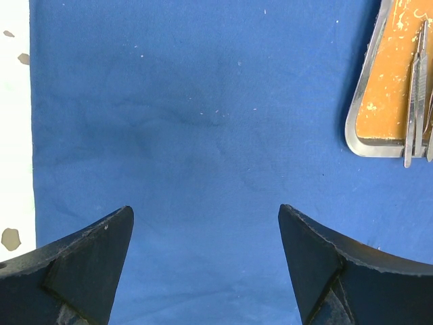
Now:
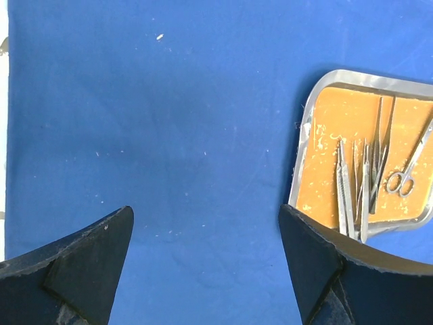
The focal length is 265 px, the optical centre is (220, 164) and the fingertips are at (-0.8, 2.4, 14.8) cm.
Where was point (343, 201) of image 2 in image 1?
[415, 103]
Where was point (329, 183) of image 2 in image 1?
[401, 80]
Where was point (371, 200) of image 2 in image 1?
out of view
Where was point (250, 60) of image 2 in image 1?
out of view
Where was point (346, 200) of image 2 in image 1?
[418, 102]
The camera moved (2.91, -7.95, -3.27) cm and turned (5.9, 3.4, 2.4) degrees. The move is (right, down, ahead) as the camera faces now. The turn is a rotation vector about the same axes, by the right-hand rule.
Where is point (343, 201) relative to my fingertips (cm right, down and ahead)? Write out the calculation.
In image 1: (415, 103)
Lens distortion: small
Without the rotation = (415, 103) rotated by (-5.9, -3.4, -2.4) degrees = (386, 126)
Disparity in y = 126 - 201 = -75 px
Pixels from centre = 126 - 164 = -38 px
Depth = (focal length × move down - pixels from centre × move ahead) / disparity = (265 × (-7.95) - (-38) × (-3.27)) / (-75) = (-2106.75 - 124.26) / (-75) = -2231.01 / (-75) = 29.7 cm
Right of the camera = (x - centre x) × depth / focal length = (343 - 220) × 29.7 / 265 = 13.8 cm
Down from the camera = (y - centre y) × depth / focal length = (201 - 164) × 29.7 / 265 = 4.1 cm
Offset = (right, down, depth) - fingertips = (13.8, 4.1, 29.7) - (-0.8, 2.4, 14.8) = (14.6, 1.7, 14.9) cm
Between the fingers? no
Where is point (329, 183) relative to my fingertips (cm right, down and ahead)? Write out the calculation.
In image 1: (401, 80)
Lens distortion: small
Without the rotation = (401, 80) rotated by (-5.9, -3.4, -2.4) degrees = (371, 105)
Disparity in y = 105 - 183 = -78 px
Pixels from centre = 105 - 164 = -59 px
Depth = (focal length × move down - pixels from centre × move ahead) / disparity = (265 × (-7.95) - (-59) × (-3.27)) / (-78) = (-2106.75 - 192.93) / (-78) = -2299.68 / (-78) = 29.5 cm
Right of the camera = (x - centre x) × depth / focal length = (329 - 220) × 29.5 / 265 = 12.1 cm
Down from the camera = (y - centre y) × depth / focal length = (183 - 164) × 29.5 / 265 = 2.1 cm
Offset = (right, down, depth) - fingertips = (12.1, 2.1, 29.5) - (-0.8, 2.4, 14.8) = (12.9, -0.3, 14.7) cm
Between the fingers? no
